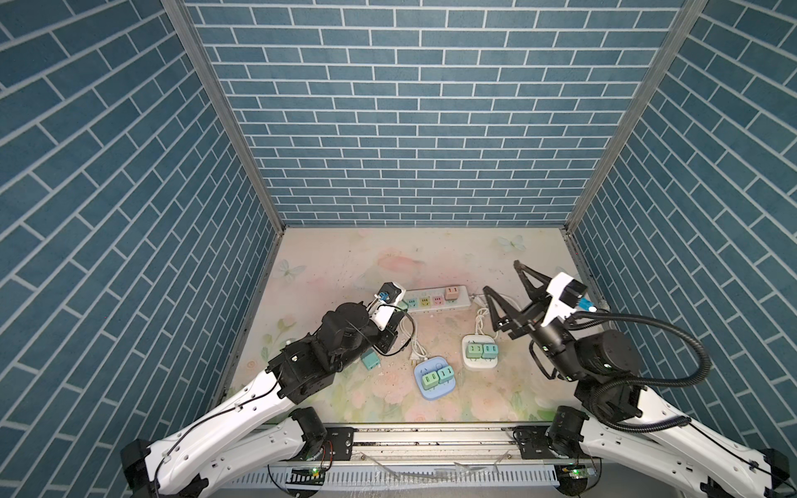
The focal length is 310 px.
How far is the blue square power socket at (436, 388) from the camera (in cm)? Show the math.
Opposite edges: (417, 391), (456, 386)
Physical size ≈ 10.5 cm
Size in pixels = √((456 − 417)² + (391 − 386)²) = 39 px
Distance = focal length × physical size ÷ size in pixels = 310 × 10.5 ÷ 39 = 83.5 cm
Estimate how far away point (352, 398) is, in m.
0.825
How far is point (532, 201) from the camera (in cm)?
118.8
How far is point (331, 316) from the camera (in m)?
0.488
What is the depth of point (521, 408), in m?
0.811
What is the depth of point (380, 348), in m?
0.620
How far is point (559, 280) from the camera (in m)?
0.465
